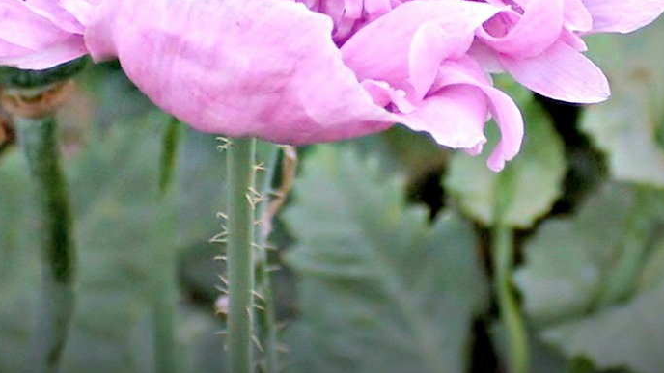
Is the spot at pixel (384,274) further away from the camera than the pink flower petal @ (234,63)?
Yep.
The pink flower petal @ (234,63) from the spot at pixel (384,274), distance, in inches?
Approximately 6.6 in.
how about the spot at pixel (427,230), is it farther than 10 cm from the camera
Yep.
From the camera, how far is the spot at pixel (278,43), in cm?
Approximately 20.5 cm.
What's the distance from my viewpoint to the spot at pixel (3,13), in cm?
Approximately 21.6 cm.
